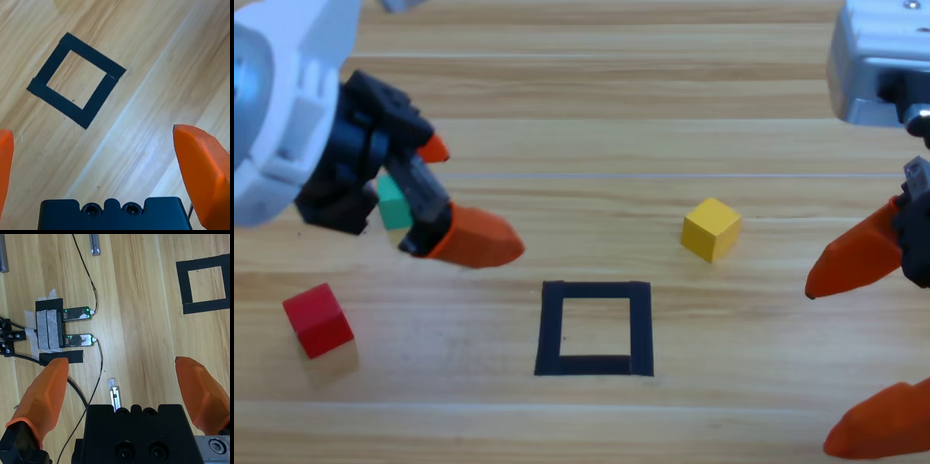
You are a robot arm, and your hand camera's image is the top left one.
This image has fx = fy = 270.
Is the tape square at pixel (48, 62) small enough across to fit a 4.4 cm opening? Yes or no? no
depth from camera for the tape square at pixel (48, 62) About 38.8 cm.
